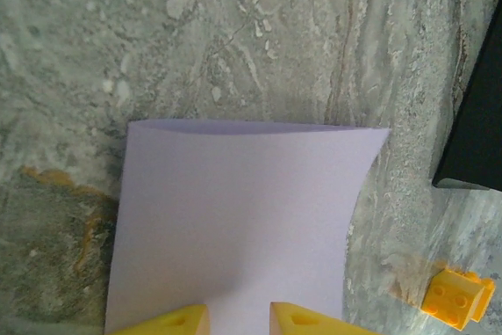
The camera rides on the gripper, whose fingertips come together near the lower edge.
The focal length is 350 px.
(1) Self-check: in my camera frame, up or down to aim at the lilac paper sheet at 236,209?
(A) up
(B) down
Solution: (A) up
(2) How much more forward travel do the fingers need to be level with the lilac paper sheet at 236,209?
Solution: 0.6 cm
